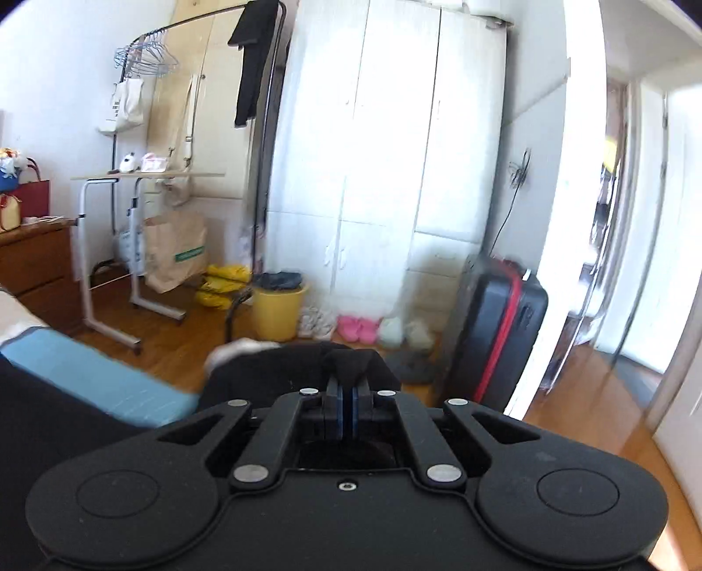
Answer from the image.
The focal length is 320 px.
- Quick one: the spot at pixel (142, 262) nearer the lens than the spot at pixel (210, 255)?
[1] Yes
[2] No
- 1
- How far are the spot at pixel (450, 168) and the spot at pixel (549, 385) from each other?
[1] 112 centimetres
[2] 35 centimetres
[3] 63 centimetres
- 1
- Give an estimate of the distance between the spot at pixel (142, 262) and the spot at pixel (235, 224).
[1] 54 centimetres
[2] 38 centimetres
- 1
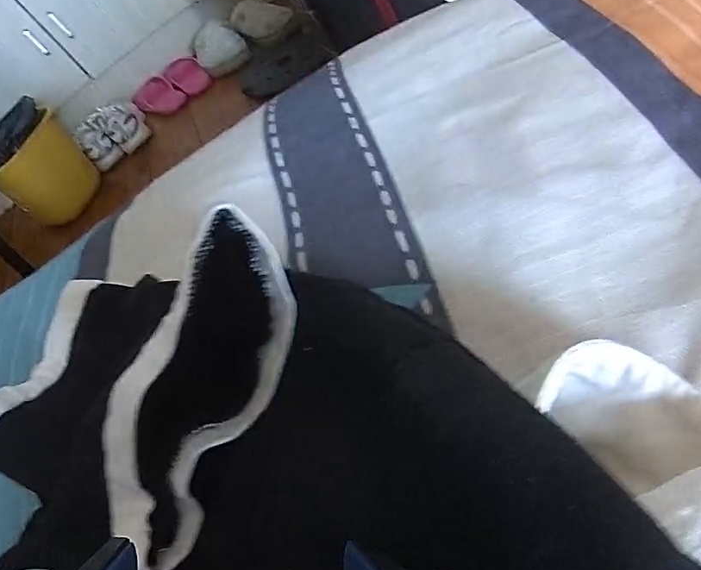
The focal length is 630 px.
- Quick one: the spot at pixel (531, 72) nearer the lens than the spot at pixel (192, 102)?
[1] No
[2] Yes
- 2
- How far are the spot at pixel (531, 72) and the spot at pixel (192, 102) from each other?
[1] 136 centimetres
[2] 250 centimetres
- 1
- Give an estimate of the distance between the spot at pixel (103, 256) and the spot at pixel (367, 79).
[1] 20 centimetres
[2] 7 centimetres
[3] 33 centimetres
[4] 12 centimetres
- 1
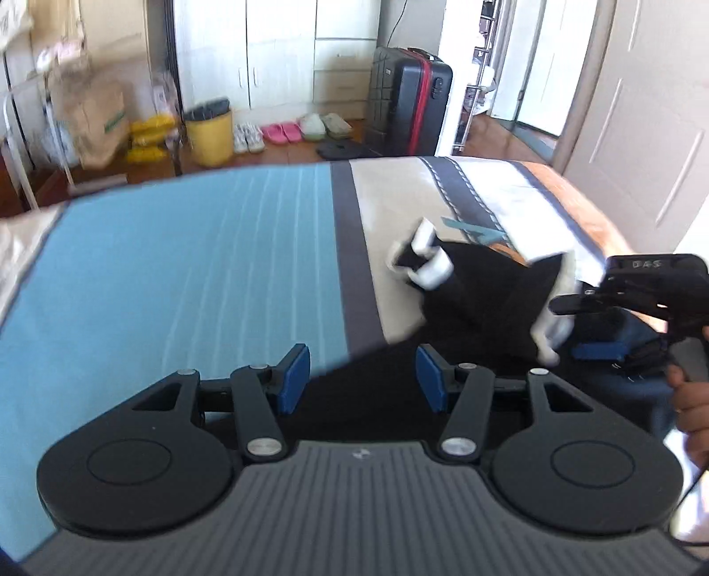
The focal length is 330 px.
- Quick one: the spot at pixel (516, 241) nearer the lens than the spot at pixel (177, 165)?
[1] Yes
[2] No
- 1
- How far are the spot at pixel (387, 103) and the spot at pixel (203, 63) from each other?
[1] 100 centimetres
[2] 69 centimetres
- 1
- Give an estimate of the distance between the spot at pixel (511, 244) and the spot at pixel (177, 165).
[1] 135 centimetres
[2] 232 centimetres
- 1
